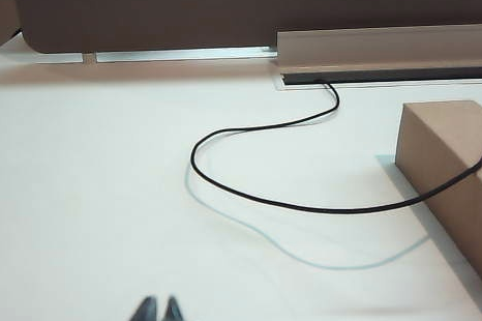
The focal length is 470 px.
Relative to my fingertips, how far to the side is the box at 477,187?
right 19.4 cm
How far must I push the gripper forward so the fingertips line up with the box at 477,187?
20.2 cm
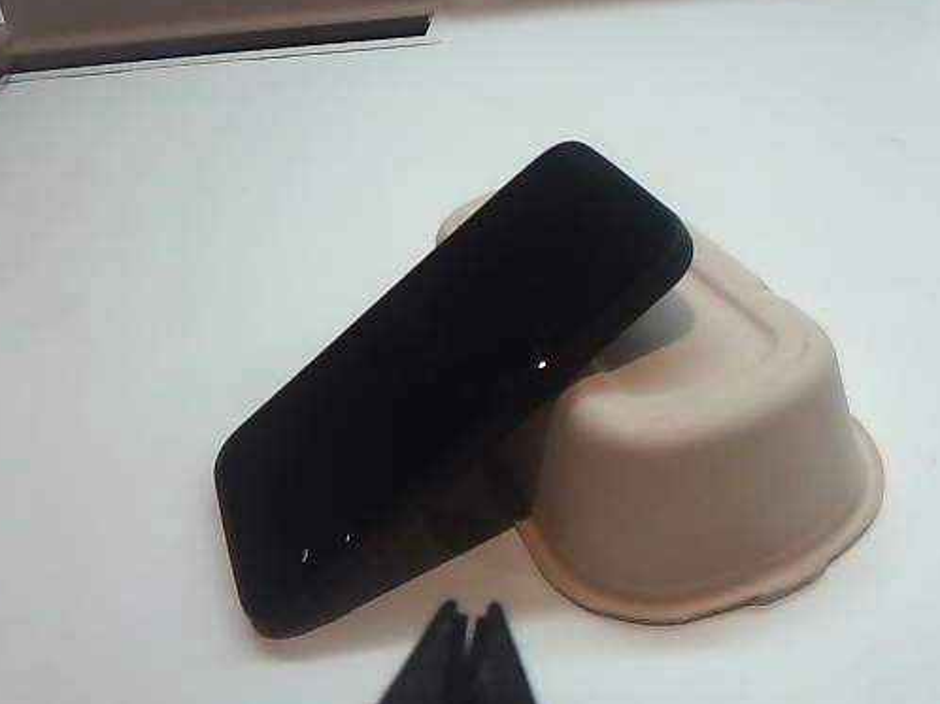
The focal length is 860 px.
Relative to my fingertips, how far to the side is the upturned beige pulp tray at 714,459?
right 4.8 cm
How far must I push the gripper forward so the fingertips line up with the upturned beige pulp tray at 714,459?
10.7 cm
